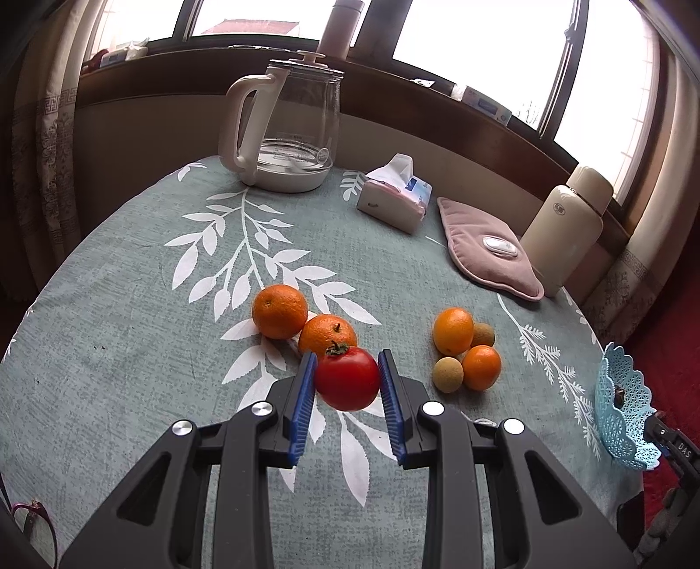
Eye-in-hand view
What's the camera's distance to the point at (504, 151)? 19.0in.
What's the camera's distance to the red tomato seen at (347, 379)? 4.3in.
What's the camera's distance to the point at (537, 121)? 20.7in.
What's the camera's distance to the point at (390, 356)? 4.5in.
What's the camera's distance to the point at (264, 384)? 6.3in.
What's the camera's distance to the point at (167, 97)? 15.5in.
